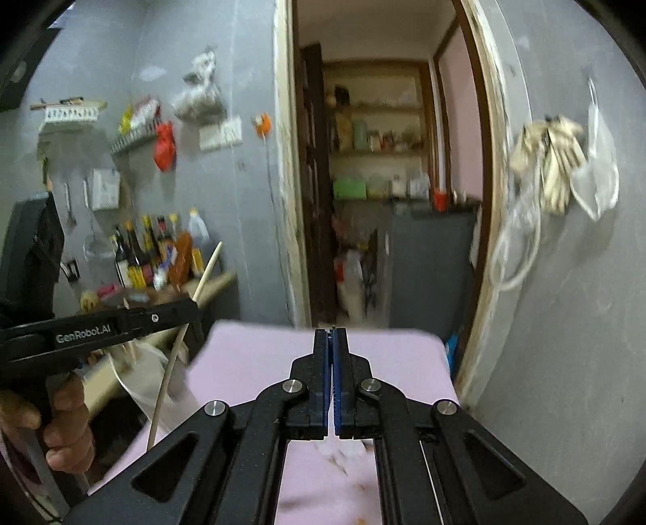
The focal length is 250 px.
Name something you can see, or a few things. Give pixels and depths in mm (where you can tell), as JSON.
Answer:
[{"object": "bag", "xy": [597, 169]}, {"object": "doorway", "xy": [380, 194], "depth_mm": 1841}]

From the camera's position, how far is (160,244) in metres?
0.816

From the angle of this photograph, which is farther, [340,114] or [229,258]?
[340,114]

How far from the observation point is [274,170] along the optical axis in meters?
0.724

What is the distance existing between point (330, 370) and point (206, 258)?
79.8cm

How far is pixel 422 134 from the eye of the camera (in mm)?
1685

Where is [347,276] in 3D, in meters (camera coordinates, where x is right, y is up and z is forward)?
(0.157, -0.028, 1.744)

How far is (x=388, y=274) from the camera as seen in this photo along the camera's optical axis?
1.253 m

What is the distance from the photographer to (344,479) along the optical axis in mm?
219

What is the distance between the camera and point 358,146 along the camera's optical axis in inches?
70.25

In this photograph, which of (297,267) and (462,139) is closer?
(297,267)

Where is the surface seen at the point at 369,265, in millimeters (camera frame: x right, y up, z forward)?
(324, 48, 1791)

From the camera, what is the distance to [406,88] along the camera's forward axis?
1.581 meters

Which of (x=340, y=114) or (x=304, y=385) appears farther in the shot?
(x=340, y=114)

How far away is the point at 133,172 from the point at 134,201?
0.137 meters

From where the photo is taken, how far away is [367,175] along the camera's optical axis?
192.8cm

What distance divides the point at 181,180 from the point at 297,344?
74.7cm

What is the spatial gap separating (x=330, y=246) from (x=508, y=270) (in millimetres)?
1155
